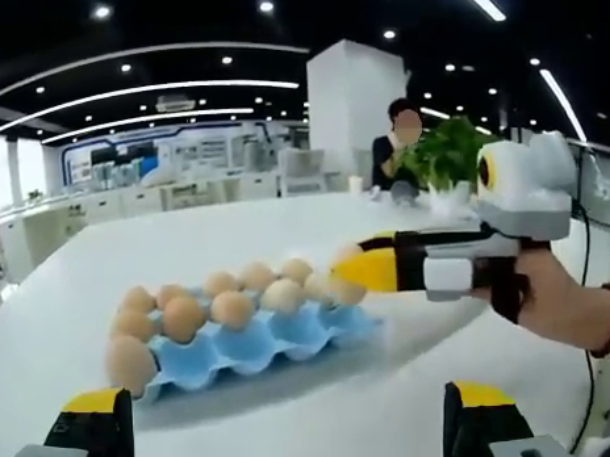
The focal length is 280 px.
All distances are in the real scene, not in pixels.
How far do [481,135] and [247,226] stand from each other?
2.655ft

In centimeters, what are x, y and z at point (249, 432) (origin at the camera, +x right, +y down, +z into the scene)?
(-3.6, 13.8, 15.0)

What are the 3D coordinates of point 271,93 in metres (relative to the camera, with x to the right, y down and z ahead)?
(-0.680, -2.998, 5.639)

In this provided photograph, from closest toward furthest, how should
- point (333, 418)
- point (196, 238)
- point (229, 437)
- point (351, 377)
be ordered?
1. point (229, 437)
2. point (333, 418)
3. point (351, 377)
4. point (196, 238)

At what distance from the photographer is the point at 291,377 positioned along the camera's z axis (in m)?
0.208

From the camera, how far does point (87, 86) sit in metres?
3.371

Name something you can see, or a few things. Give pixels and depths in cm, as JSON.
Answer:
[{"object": "white counter", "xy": [377, 424], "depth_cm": 15.7}, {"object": "blue egg tray", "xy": [246, 348], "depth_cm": 21.2}]

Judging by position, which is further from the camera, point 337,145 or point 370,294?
point 337,145

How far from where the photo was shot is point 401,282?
172 mm

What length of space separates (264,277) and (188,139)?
20.103ft

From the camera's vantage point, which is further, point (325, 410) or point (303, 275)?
point (303, 275)

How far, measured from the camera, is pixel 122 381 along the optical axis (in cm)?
14.2

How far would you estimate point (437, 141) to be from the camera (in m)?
0.802

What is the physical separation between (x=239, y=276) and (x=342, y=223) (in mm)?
488

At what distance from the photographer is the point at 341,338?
0.223 meters

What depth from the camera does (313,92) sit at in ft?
13.146

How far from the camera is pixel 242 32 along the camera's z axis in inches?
123.13

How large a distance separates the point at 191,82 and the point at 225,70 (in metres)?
0.704
